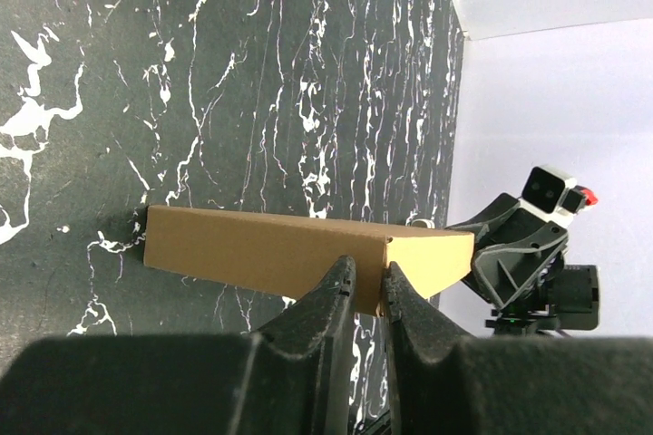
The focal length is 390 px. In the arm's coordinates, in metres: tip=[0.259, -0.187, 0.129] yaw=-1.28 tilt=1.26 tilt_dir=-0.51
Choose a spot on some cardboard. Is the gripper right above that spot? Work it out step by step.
Cardboard: pixel (263, 253)
Where the gripper would land: (281, 257)
Offset right in the image ≈ -0.001 m
Offset up in the image ≈ 0.000 m
Image right, in the arm's axes = (cos(yaw), sin(yaw)) = (cos(-1.28), sin(-1.28)) = (0.287, -0.958)
Image up, in the arm's axes = (-sin(yaw), cos(yaw)) = (0.958, 0.287)
Move = offset right × image right + offset up × image up = -0.001 × (0.287, -0.958) + 0.000 × (0.958, 0.287) = (0.000, 0.001) m
New position = tip + move = (0.259, -0.187) + (0.000, 0.001) = (0.259, -0.186) m
Length of the move = √(0.000² + 0.001²) = 0.001 m
Lined up (within 0.02 m)? 0.001 < 0.02, so yes
